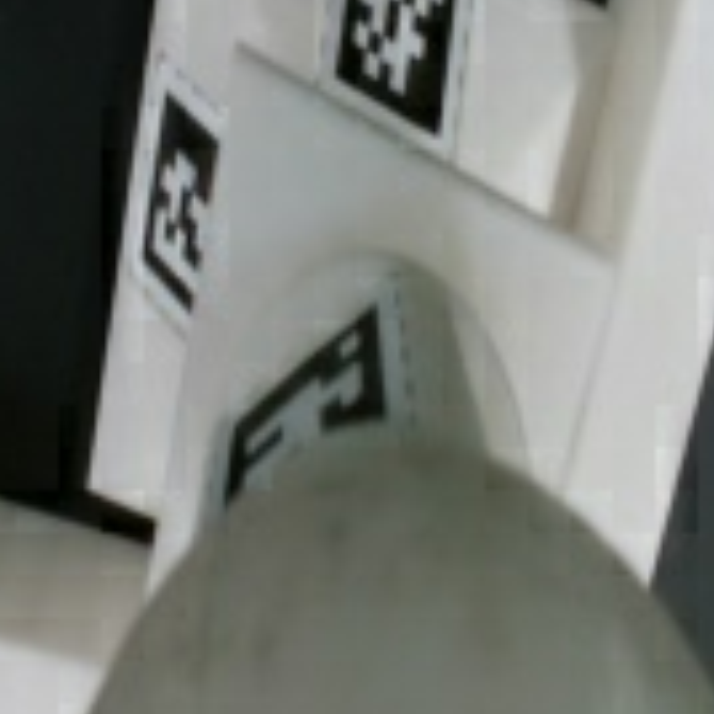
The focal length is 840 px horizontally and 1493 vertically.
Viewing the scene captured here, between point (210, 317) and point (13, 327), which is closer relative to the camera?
point (210, 317)

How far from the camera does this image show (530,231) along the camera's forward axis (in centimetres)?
11.7

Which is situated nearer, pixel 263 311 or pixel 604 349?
pixel 263 311

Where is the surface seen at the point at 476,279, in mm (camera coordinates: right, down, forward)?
(17, -6, 118)

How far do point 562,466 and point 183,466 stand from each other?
0.181 ft

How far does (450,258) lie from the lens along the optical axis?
117 mm

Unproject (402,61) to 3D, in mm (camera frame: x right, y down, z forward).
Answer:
(8, -30, 153)

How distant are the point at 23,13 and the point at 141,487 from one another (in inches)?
2.26

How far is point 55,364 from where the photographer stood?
18.0cm

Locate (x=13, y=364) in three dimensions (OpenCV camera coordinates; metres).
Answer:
(-0.074, 0.001, 0.179)

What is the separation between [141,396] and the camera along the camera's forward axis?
0.167 m

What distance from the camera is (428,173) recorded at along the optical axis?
0.375 ft

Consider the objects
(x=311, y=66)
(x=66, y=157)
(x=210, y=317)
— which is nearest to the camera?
(x=210, y=317)

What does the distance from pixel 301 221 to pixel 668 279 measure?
7.7cm

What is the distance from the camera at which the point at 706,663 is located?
0.213 meters

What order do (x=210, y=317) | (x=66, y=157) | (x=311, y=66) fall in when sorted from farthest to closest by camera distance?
1. (x=66, y=157)
2. (x=311, y=66)
3. (x=210, y=317)

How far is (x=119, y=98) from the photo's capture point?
6.67 inches

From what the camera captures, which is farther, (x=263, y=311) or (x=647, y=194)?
(x=647, y=194)

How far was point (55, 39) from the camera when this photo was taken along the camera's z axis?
0.544 feet

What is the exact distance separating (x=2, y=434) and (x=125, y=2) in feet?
0.198

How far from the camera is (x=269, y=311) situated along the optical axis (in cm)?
11.6

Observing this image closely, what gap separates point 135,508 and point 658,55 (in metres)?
0.111
